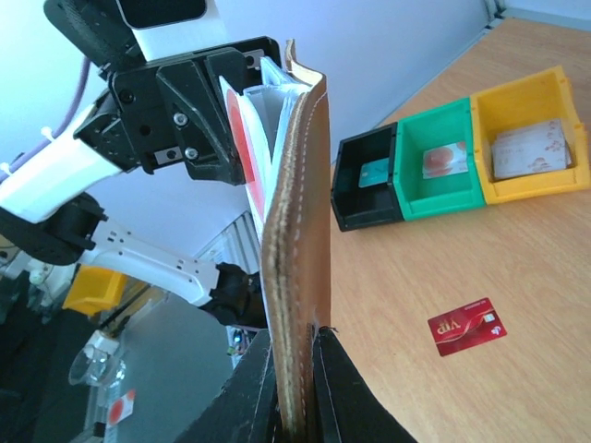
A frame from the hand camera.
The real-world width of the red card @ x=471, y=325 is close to 0.049 m.
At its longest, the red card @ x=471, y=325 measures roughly 0.085 m.
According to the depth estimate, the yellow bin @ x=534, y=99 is 0.532 m from the camera.
